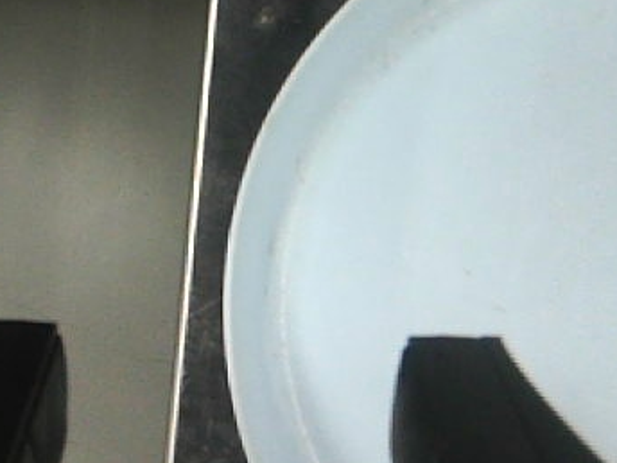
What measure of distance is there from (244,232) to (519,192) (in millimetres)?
65

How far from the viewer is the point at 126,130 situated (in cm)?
106.0

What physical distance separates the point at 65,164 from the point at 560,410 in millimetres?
926

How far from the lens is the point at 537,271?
209 mm

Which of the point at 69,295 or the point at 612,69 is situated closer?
the point at 612,69

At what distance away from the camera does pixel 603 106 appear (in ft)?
0.70

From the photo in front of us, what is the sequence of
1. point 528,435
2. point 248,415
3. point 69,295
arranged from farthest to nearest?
point 69,295 > point 248,415 > point 528,435

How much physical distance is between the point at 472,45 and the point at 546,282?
5.7cm

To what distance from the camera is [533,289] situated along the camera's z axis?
208mm

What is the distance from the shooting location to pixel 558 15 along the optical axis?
8.43 inches

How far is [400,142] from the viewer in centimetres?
21.1

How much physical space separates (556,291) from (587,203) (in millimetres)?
21

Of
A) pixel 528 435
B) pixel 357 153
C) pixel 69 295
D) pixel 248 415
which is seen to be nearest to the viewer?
pixel 528 435

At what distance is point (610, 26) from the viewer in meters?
0.21

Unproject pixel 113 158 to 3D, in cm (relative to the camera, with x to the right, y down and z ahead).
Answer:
(-23.5, -8.8, 105.6)

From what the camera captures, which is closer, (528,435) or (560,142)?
(528,435)

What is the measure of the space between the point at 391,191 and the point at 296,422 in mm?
57

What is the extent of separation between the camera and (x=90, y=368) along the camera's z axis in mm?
1033

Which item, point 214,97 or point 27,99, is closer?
point 214,97

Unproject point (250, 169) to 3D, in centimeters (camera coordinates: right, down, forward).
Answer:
(-1.2, -1.3, 18.7)

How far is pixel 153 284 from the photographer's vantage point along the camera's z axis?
104.1cm

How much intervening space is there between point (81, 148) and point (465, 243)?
910 mm

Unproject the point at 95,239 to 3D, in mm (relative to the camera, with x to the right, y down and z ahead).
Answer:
(-254, 10, 1046)
